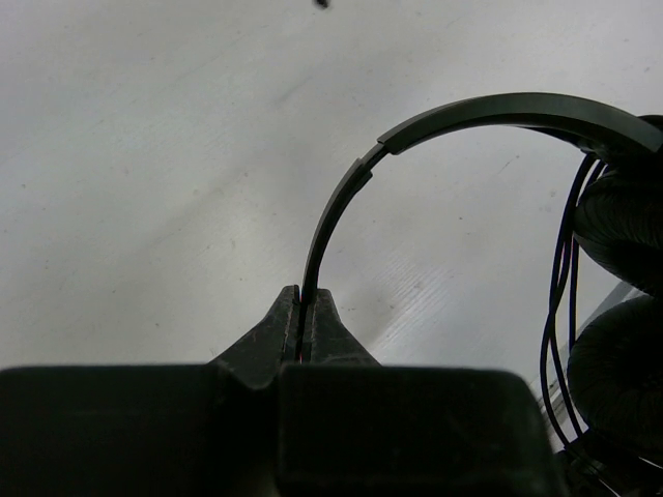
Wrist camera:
* **nearer the camera, the thin headband at <342, 201> or the spot at pixel <482, 173>:** the thin headband at <342, 201>
* **distance from camera to the spot at pixel <419, 23>:** 36.6 cm
* **the spot at pixel <38, 210> → the thin headband at <342, 201> length:** 26.9 cm
* **depth reading for the spot at pixel <647, 310>:** 15.9 cm
* **camera-to-spot at pixel <146, 122> distance:** 31.1 cm
* **distance from camera to the spot at pixel <38, 210>:** 29.0 cm
* **depth reading for the spot at pixel <366, 26>:** 35.5 cm
